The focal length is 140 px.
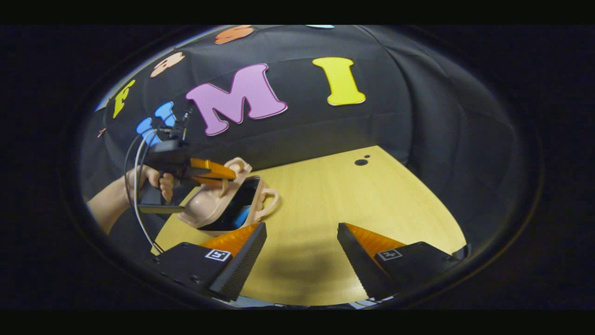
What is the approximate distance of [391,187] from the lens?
1.205ft

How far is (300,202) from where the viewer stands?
43.8cm

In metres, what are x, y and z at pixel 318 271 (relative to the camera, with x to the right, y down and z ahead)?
(0.043, 0.220, 0.229)

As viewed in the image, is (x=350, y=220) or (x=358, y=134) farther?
(x=358, y=134)

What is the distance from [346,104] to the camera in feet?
1.514

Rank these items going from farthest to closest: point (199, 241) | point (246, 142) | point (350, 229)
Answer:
point (246, 142), point (199, 241), point (350, 229)

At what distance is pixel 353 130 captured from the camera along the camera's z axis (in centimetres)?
55.5

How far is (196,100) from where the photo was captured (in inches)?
13.95

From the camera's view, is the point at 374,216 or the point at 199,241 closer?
the point at 374,216

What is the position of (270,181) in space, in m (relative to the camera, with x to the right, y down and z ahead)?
(-0.118, 0.012, 0.601)

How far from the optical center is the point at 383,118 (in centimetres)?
50.3

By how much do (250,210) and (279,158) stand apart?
34.2cm

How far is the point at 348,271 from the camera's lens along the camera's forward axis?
205 mm

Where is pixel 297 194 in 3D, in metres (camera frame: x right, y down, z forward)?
(0.000, 0.061, 0.473)

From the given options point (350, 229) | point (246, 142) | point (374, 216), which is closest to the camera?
point (350, 229)

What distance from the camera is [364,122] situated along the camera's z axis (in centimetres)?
52.2

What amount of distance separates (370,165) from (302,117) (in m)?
0.338

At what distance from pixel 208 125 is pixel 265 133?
0.264 metres

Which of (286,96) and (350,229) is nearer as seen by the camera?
(350,229)

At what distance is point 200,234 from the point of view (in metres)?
0.421

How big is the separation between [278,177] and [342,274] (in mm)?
493

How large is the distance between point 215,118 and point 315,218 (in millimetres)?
564

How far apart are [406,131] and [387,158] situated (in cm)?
30.3
